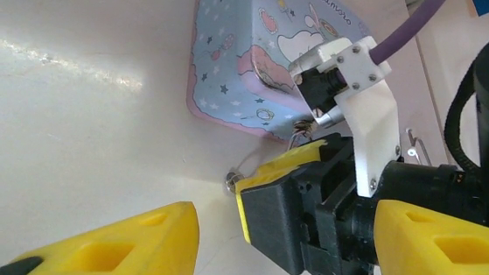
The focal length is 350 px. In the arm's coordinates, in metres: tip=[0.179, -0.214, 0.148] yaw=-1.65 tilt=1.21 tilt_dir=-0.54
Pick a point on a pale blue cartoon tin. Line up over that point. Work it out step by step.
Pale blue cartoon tin: pixel (263, 12)
Going straight down, the gripper lands at: (78, 255)
Error right in the picture ≈ 0.048 m
Error up in the picture ≈ 0.147 m
Picture right, in the arm's axes = (cos(yaw), sin(yaw)) = (cos(-1.65), sin(-1.65)) = (-0.079, -0.997)
Picture up, in the arm's axes = (-sin(yaw), cos(yaw)) = (0.997, -0.079)
Move = error right * picture right + error up * picture up = 0.048 * (-0.079, -0.997) + 0.147 * (0.997, -0.079) = (0.143, -0.059) m
New position = tip + move = (0.179, -0.214) + (0.143, -0.059) = (0.322, -0.273) m
Length of the move = sqrt(0.143^2 + (-0.059)^2) = 0.155 m
Lined up to begin with (within 0.02 m)? 0.155 >= 0.02, so no
